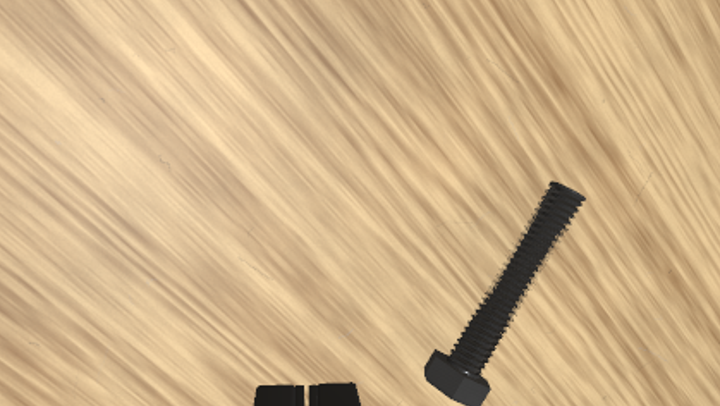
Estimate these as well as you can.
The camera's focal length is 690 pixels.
i need the depth for the bolt near (502, 301)
a) 11 inches
b) 6 inches
c) 19 inches
Answer: a)
i need the depth for the spot at pixel (299, 234)
a) 10 inches
b) 16 inches
Answer: a)
i need the depth for the spot at pixel (48, 49)
a) 5 inches
b) 8 inches
c) 3 inches
d) 15 inches
Answer: b)
i need the depth for the spot at pixel (28, 398)
a) 18 inches
b) 5 inches
c) 9 inches
d) 36 inches
Answer: c)
